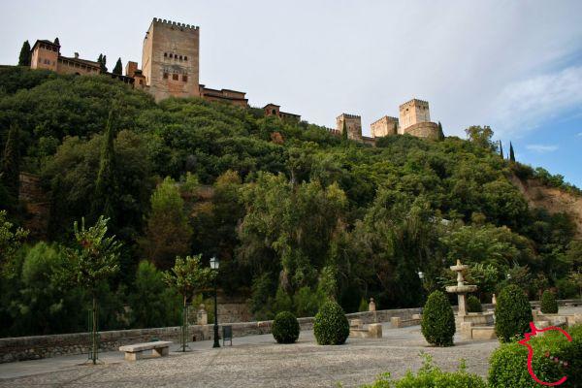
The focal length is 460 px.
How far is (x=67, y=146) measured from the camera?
1328 inches

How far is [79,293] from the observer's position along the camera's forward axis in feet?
52.7

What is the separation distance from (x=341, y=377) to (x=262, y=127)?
191 ft

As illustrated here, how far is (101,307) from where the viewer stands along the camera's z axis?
1741 cm

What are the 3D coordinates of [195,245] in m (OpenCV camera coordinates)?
(-6.79, 3.69, 32.97)

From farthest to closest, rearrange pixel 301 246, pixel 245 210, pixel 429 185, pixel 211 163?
pixel 429 185, pixel 211 163, pixel 245 210, pixel 301 246

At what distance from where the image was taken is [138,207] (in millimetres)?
29594

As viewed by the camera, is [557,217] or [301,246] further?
[557,217]

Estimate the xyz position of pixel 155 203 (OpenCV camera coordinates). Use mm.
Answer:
(-8825, 601, 30234)

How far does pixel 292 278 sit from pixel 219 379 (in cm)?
1708

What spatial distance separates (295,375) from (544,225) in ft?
194

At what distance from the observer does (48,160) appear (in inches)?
1366

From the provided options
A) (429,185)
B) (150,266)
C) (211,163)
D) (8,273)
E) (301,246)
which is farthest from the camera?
(429,185)

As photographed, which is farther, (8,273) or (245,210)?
(245,210)

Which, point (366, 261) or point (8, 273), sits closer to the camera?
point (8, 273)

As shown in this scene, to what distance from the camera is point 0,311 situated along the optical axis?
1459 cm

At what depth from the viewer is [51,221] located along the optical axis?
29609 mm

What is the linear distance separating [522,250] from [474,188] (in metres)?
13.4

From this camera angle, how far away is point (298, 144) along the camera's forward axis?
65812 millimetres

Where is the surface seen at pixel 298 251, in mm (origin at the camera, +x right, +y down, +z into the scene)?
(413, 3276, 26312)

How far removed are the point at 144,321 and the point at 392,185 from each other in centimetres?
3897

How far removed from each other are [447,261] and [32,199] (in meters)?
30.3

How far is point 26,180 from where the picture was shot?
1254 inches
